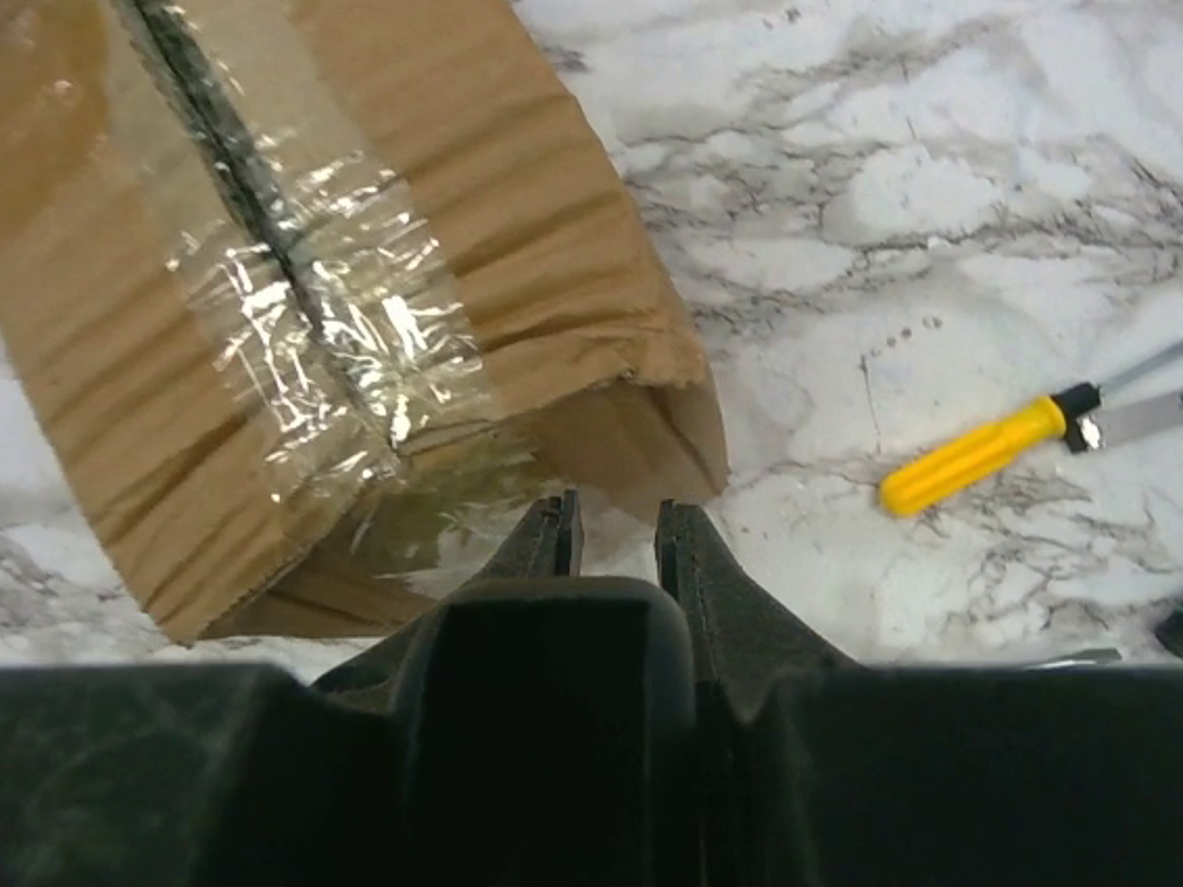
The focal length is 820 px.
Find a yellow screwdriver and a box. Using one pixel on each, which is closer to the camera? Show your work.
Yellow screwdriver: at (992, 445), depth ≈ 34.2 cm
Box: at (332, 293), depth ≈ 18.0 cm
Depths: 18.0 < 34.2
Closer: box
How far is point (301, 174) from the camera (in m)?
0.184
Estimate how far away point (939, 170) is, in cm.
37.8
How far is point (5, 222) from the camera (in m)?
0.194
